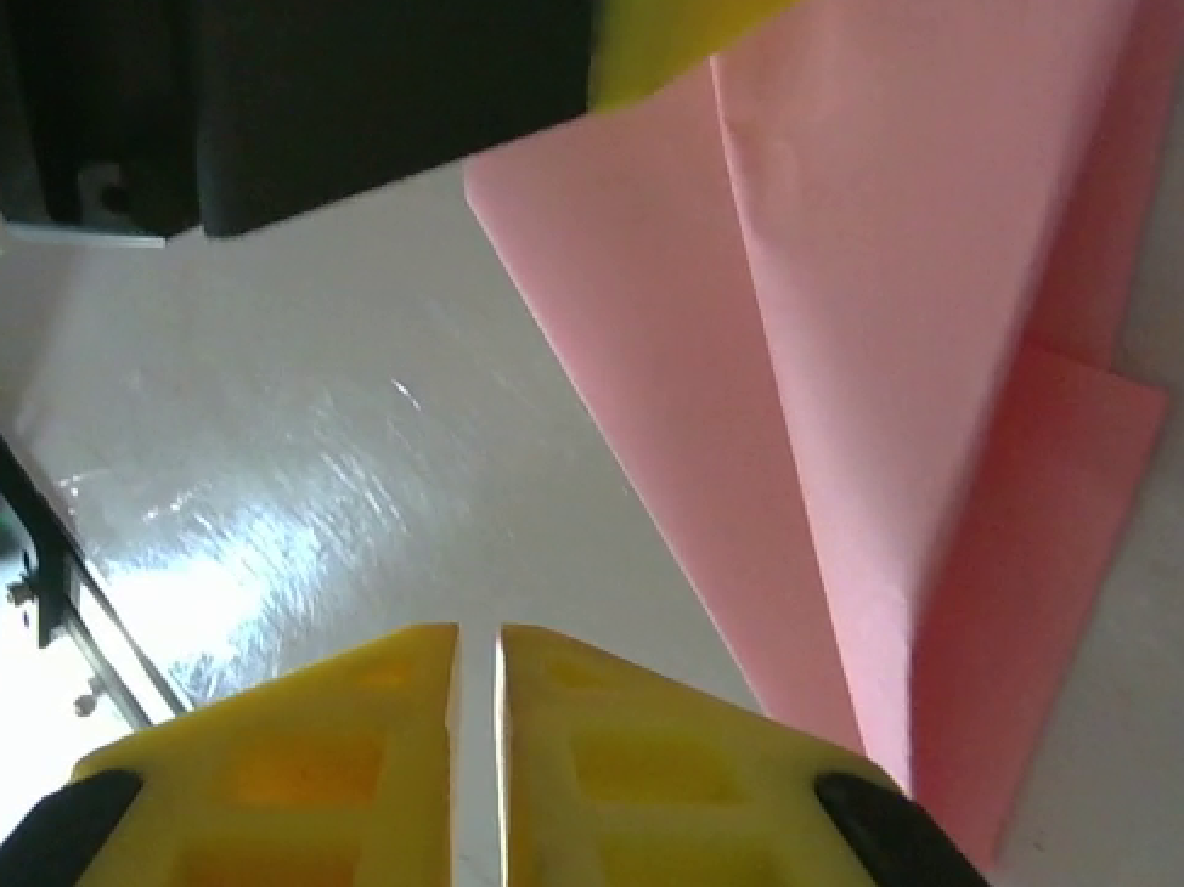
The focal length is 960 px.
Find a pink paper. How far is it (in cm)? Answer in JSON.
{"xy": [910, 115], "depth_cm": 11.1}
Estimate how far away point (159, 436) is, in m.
0.278
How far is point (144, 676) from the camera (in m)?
0.334
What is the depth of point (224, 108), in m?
0.071
